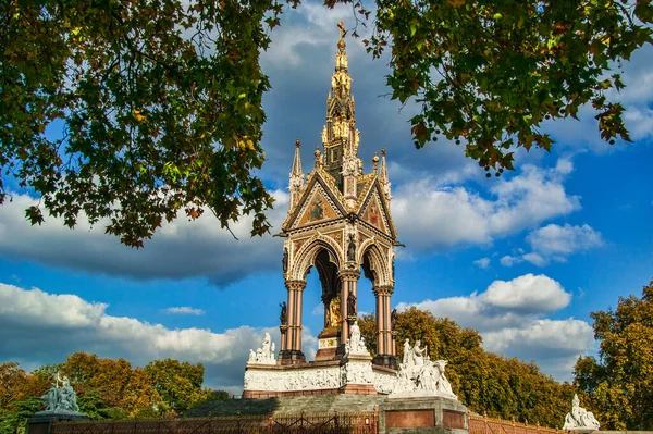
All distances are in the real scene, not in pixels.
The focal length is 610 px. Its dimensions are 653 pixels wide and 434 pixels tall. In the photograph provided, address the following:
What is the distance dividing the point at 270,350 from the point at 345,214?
22.6 ft

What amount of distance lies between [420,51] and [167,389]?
52623 millimetres

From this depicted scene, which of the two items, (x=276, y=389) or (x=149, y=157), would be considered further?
(x=276, y=389)

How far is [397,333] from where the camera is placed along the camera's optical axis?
29.0m

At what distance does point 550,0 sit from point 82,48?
27.9 feet

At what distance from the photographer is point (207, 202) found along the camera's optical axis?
376 inches

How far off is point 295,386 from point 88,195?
17.2 meters

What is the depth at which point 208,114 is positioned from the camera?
1010 cm

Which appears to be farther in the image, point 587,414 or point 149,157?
point 587,414

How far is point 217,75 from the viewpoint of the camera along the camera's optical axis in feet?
27.4

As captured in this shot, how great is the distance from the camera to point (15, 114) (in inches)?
385

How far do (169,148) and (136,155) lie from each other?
2.00 ft

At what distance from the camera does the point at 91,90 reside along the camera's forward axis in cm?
883

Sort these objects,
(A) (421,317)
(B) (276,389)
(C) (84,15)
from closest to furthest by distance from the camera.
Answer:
(C) (84,15)
(B) (276,389)
(A) (421,317)

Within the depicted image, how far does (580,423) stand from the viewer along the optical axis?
25266mm

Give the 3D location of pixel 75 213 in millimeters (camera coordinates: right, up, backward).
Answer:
(-4388, 57, -10734)

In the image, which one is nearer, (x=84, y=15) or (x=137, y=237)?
(x=84, y=15)

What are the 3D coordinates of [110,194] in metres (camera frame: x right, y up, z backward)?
(-3.74, 0.40, -10.62)

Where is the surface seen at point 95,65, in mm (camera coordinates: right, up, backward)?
(-4425, 2894, -11742)

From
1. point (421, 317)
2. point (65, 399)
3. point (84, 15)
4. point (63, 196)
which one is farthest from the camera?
point (421, 317)

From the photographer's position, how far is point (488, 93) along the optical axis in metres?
7.92

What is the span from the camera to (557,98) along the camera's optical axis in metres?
7.22

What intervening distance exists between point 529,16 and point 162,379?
53841mm
